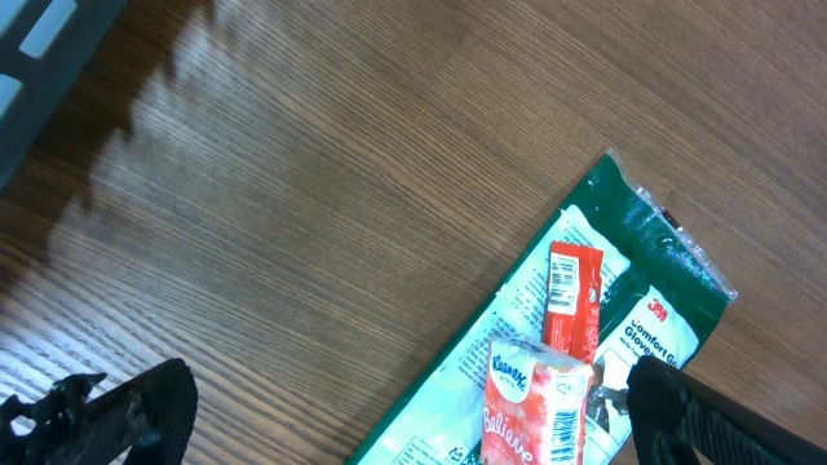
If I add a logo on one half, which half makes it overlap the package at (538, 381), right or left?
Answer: right
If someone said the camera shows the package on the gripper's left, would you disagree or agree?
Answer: disagree
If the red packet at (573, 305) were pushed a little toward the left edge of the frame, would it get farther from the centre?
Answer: no
